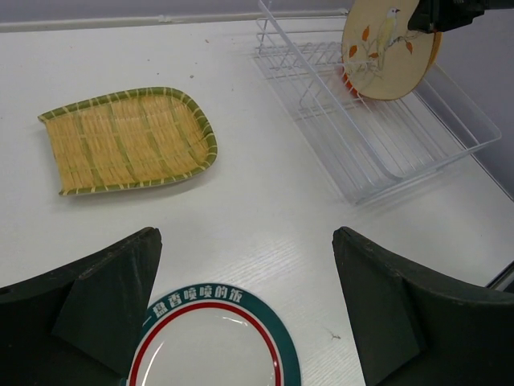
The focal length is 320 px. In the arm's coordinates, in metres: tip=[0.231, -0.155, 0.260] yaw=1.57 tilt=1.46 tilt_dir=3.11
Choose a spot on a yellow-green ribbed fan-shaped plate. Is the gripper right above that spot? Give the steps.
Yellow-green ribbed fan-shaped plate: at (148, 137)
Going straight down, the gripper lands at: (194, 326)
Error right in the image: about -0.092 m
Error up in the image: about 0.254 m
Image right, in the arm's axes = (cos(yaw), sin(yaw)) = (cos(1.57), sin(1.57)) = (0.001, 1.000)
Image up, in the arm's axes = (-sin(yaw), cos(yaw)) = (-1.000, 0.001)
Move = error right * image right + error up * image up = -0.092 * (0.001, 1.000) + 0.254 * (-1.000, 0.001) = (-0.254, -0.092) m
Target = tip + move = (0.231, -0.155) + (-0.254, -0.092) = (-0.023, -0.247) m
Distance to move = sqrt((-0.254)^2 + (-0.092)^2) = 0.270 m
Lined up (within 0.02 m)? 0.270 >= 0.02, so no
